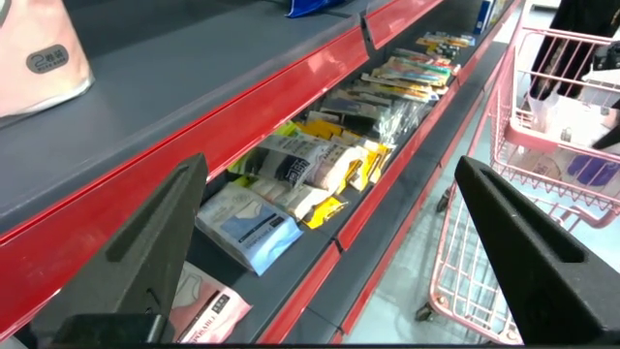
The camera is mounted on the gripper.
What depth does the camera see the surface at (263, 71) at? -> 260 mm.
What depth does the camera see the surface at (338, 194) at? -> 738 mm.
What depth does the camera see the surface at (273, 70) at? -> 266 mm.
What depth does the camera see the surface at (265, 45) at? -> 297 mm.
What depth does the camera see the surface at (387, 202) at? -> 1178 mm.
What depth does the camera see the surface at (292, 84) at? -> 284 mm.
